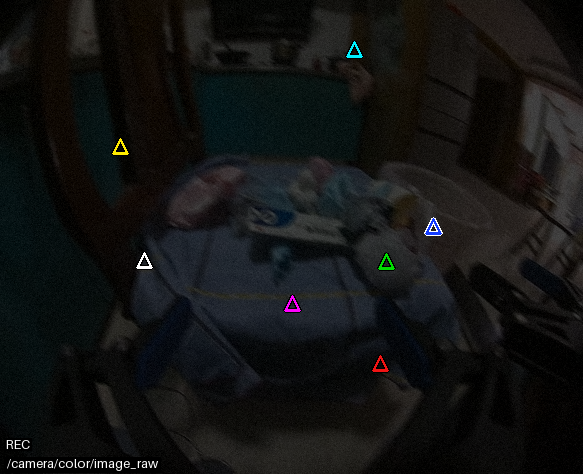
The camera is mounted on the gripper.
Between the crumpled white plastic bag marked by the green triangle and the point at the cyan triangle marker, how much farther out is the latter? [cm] 129.6 cm
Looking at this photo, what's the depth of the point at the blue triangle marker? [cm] 21.4 cm
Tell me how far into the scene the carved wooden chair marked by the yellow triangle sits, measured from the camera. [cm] 20.2 cm
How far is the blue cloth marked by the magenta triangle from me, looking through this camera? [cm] 22.5 cm
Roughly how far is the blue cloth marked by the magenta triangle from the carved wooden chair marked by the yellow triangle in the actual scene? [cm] 27.1 cm
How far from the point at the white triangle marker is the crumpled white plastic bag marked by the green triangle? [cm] 26.6 cm
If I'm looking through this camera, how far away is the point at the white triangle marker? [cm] 21.9 cm
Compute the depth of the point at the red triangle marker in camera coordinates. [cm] 24.6 cm
